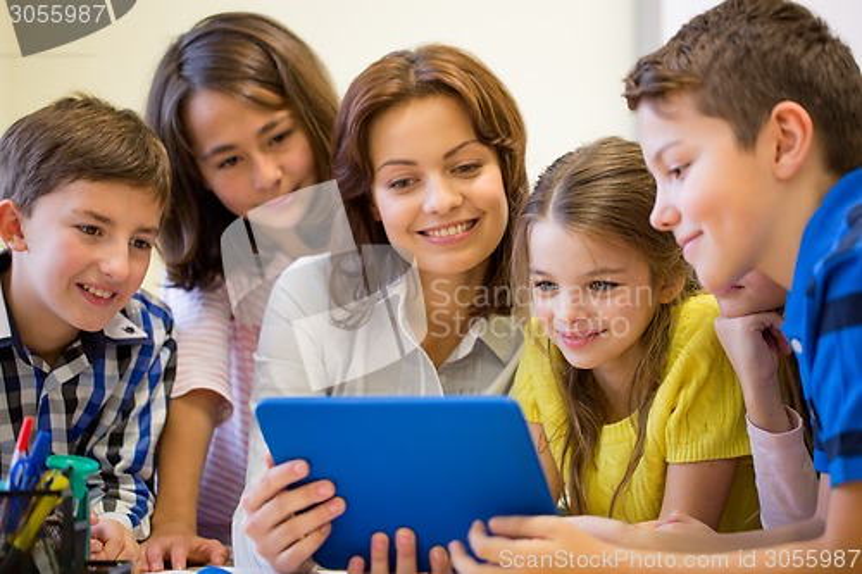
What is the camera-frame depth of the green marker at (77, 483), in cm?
92.8
